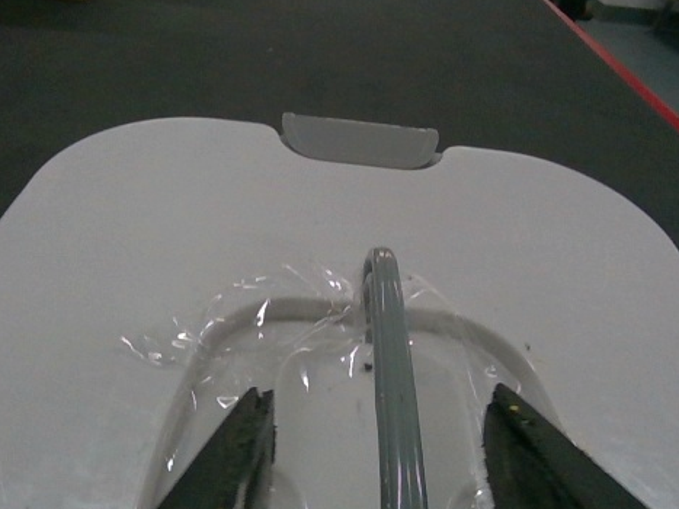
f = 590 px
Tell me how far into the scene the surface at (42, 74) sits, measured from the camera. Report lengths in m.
Roughly 0.656 m from the viewpoint.

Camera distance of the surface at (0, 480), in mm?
Looks like 118 mm.

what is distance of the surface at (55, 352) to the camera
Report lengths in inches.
The surface at (55, 352) sits about 5.7 in away.

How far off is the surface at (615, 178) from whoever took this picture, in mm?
The depth is 623 mm.

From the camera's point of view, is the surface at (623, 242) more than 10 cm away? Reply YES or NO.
YES

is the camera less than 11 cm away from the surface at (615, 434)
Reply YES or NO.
NO

